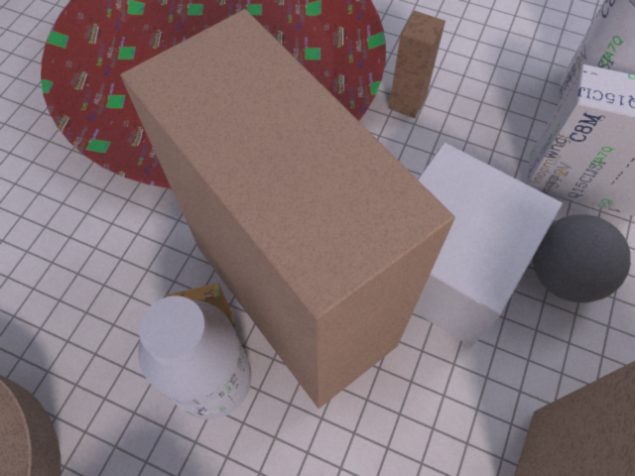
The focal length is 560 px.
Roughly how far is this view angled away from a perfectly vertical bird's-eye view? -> 27 deg
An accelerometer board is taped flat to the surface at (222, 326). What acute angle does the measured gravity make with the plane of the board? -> 30 deg
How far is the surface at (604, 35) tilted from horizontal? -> 90 deg
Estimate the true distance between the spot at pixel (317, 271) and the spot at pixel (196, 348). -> 0.091 metres
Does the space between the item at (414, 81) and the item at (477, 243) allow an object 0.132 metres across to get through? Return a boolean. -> false
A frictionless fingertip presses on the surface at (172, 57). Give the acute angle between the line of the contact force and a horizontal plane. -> 90 deg
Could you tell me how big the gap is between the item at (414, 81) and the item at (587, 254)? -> 0.135 metres
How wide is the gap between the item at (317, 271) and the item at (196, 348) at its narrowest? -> 0.017 metres
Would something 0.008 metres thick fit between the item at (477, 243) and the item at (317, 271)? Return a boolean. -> true
